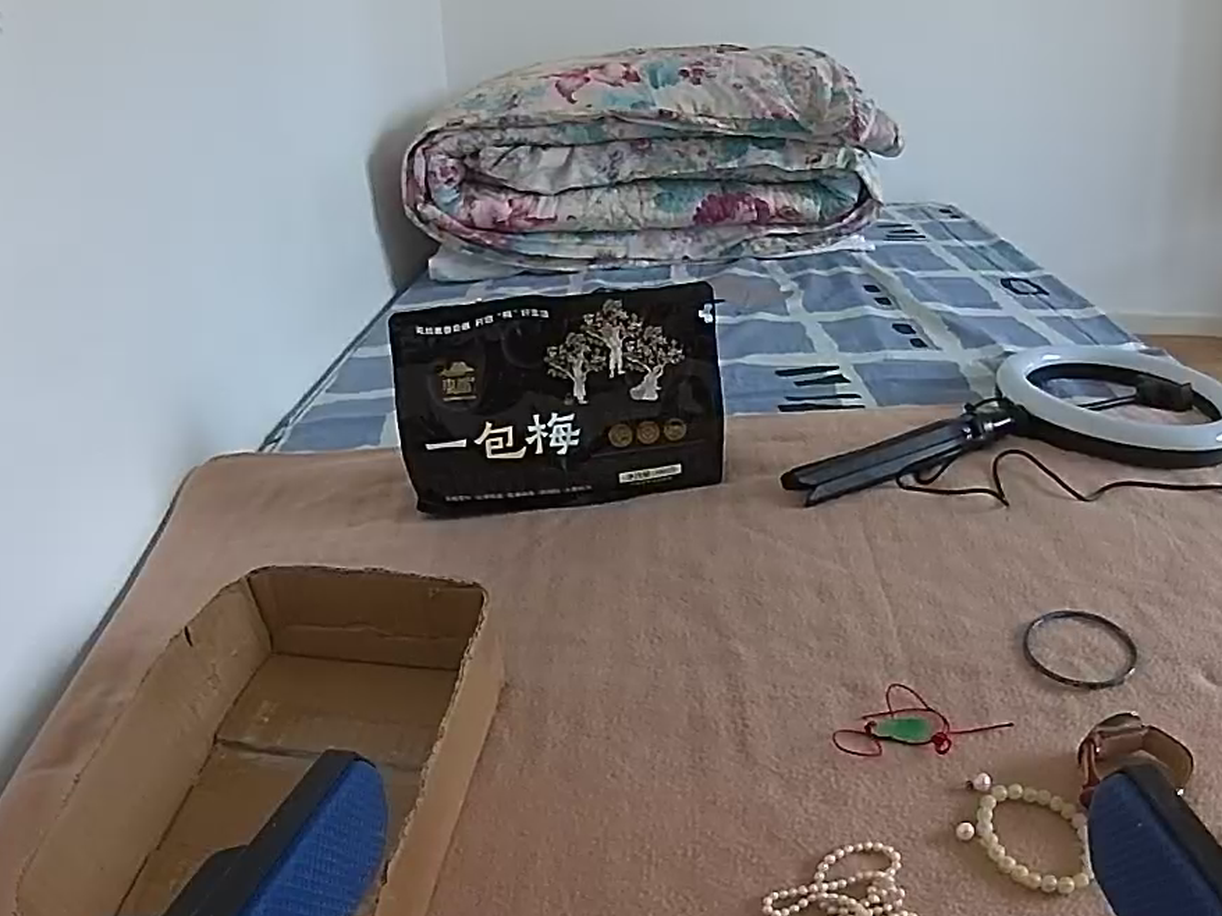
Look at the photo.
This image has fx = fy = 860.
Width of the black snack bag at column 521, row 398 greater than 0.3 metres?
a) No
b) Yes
a) No
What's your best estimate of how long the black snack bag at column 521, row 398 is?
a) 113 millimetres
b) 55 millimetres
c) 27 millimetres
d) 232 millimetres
d) 232 millimetres
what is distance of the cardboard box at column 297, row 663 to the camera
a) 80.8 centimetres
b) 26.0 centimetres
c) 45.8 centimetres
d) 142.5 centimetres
c) 45.8 centimetres
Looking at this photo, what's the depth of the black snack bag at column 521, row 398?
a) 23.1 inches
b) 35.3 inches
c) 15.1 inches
a) 23.1 inches
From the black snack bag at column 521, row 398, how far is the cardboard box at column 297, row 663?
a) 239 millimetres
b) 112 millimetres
a) 239 millimetres
